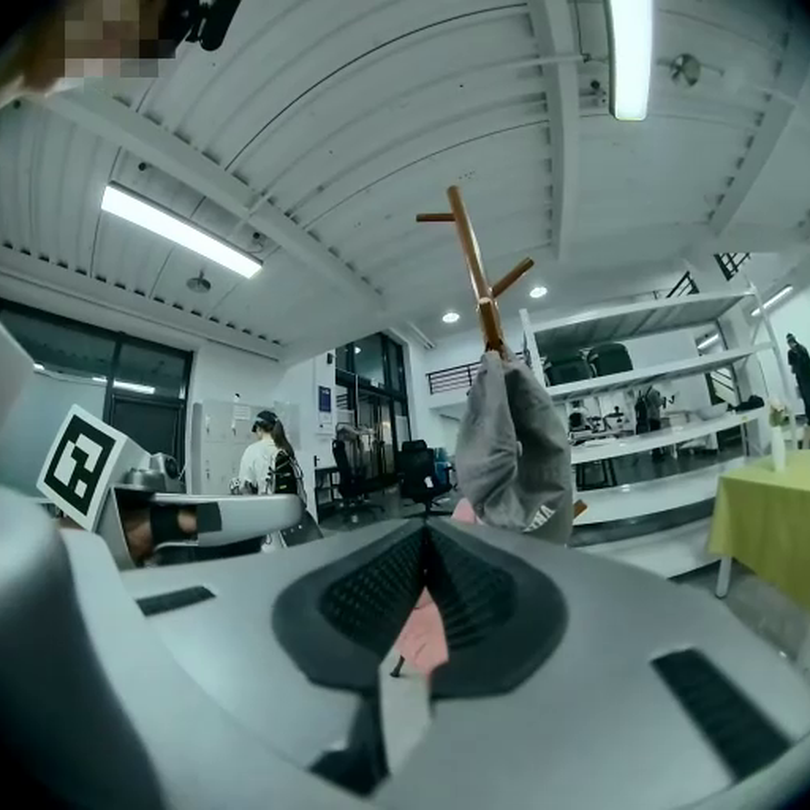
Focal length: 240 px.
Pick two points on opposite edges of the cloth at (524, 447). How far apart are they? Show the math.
Actual size: about 12.4 cm
Edge pixels: (457, 447), (568, 447)
Apparent size = 568 - 457 = 111 px
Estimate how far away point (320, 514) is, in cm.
293.4
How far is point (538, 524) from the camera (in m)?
0.216
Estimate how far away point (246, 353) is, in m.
2.541
